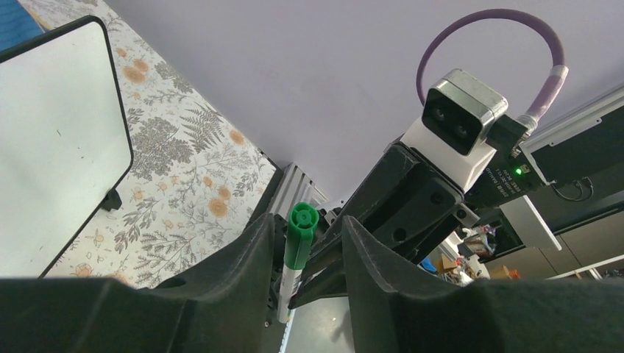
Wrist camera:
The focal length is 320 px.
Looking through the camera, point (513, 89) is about 66.1 centimeters away.
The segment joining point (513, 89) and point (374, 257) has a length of 73.0 centimeters.
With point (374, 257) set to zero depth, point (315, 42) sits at 59.3 centimeters.
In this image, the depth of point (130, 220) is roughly 45.0 centimeters.
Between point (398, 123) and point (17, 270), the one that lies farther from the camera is point (398, 123).
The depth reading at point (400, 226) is 20.2 centimeters.
